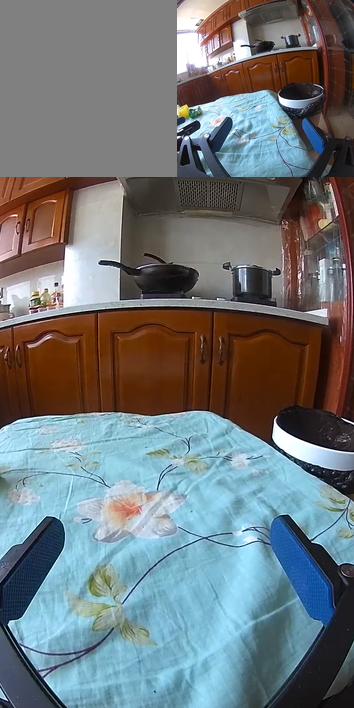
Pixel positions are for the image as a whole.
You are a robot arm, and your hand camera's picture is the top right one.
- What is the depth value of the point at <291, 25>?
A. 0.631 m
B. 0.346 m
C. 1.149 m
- C. 1.149 m
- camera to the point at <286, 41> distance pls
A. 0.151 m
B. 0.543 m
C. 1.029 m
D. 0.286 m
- C. 1.029 m
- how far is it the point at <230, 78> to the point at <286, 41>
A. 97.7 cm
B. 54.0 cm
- A. 97.7 cm
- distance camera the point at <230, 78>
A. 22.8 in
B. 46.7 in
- B. 46.7 in
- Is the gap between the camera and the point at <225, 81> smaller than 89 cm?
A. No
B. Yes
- A. No
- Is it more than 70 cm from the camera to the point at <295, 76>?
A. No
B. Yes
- B. Yes
